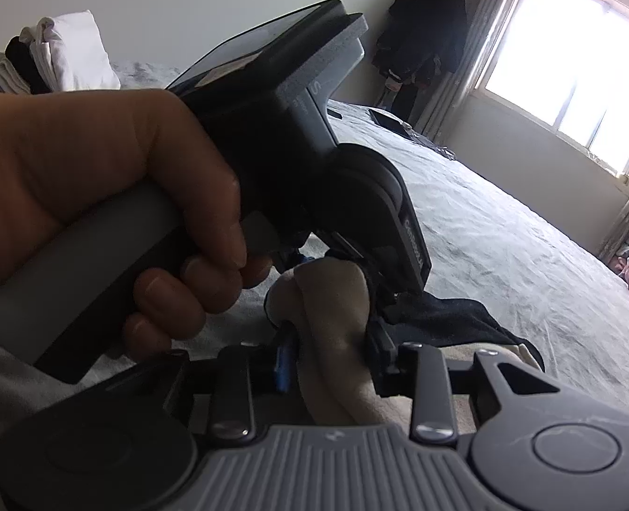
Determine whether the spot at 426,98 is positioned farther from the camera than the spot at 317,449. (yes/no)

yes

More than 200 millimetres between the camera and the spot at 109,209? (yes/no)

no

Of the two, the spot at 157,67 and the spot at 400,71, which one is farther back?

the spot at 400,71

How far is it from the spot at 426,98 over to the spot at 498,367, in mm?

approximately 2738 millimetres

